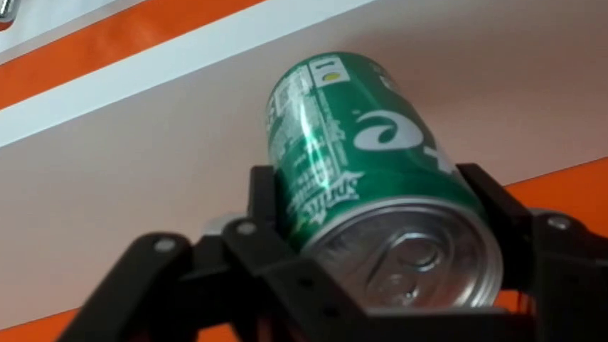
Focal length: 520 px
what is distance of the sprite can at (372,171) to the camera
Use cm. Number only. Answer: 13.8
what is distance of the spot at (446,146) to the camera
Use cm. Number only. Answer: 30.3
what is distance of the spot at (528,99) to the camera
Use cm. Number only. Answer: 27.7
